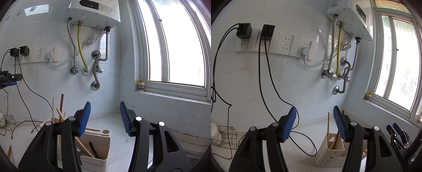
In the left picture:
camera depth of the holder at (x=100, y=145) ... 0.17 metres
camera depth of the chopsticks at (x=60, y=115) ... 0.17 metres
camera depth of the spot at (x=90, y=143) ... 0.17 metres
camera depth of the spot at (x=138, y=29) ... 0.51 metres
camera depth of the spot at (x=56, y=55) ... 0.39 metres
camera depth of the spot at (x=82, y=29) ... 0.45 metres
